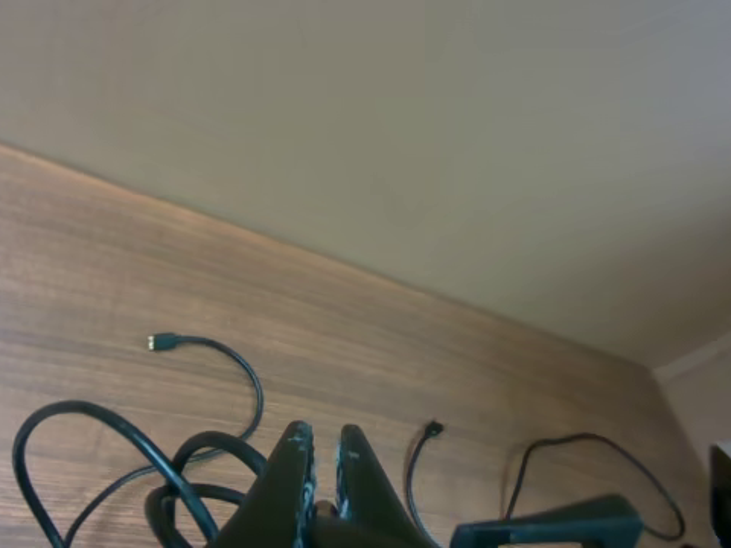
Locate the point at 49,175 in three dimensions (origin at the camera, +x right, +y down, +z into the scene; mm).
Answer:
(-358, -111, 530)

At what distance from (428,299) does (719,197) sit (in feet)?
1.351

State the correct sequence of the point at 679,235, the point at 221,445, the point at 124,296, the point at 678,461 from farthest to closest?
the point at 678,461 > the point at 679,235 > the point at 124,296 > the point at 221,445

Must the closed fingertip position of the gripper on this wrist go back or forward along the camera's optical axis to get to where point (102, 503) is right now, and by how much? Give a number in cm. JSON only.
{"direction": "forward", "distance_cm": 27.1}

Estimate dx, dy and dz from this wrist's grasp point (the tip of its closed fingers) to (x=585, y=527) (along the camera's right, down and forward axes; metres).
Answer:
(0.101, 0.073, 0.119)

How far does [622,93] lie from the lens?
566 mm

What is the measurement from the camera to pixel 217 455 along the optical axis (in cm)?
43.9

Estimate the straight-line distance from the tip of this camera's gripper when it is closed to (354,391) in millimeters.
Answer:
489

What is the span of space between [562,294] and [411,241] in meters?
0.292

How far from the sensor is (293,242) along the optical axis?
680mm

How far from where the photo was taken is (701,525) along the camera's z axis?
2.529ft

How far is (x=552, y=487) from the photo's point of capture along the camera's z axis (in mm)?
649

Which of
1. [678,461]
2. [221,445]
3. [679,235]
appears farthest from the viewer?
[678,461]

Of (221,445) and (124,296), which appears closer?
(221,445)

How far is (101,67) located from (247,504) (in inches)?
21.35

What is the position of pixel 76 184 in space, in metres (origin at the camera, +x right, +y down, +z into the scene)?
(-0.333, -0.103, 0.543)

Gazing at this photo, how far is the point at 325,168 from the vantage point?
0.597 metres

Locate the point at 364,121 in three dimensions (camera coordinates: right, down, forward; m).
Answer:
(-0.002, -0.172, 0.557)

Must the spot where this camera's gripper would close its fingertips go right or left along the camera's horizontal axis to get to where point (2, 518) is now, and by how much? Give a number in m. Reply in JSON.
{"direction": "left", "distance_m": 0.249}

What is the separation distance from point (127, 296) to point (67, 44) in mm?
253

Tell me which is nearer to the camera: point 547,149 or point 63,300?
point 63,300

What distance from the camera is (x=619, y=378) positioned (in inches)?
36.38

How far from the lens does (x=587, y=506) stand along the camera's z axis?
22.2cm

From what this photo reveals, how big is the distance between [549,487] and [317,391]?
338 mm

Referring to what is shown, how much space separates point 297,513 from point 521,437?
2.240ft

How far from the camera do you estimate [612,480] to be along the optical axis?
72.8 centimetres

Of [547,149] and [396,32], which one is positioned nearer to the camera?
[396,32]
